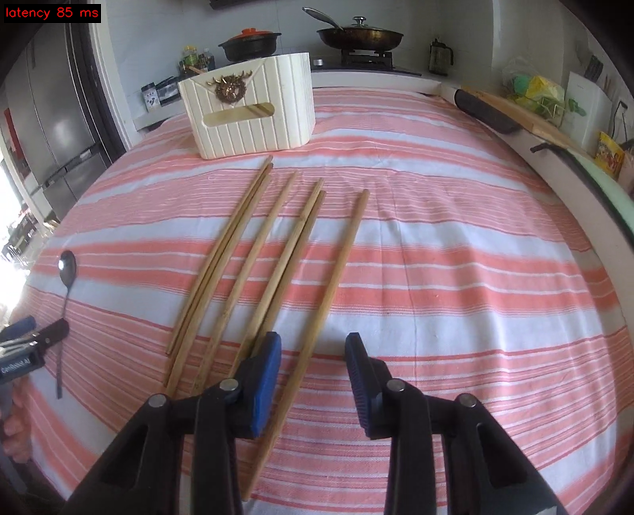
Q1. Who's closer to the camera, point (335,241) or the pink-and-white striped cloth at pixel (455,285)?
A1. The pink-and-white striped cloth at pixel (455,285)

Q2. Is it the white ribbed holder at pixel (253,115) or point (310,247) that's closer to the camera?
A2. Point (310,247)

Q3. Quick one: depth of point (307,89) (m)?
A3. 0.246 m

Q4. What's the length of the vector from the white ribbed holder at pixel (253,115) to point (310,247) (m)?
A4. 0.195 m

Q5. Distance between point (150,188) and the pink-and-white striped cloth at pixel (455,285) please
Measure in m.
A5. 0.365 m

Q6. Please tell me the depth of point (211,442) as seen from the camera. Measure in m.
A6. 0.048 m

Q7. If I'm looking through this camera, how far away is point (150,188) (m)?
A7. 0.266 m

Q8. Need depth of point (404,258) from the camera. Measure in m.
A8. 0.159 m

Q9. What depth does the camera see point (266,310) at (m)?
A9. 0.142 m

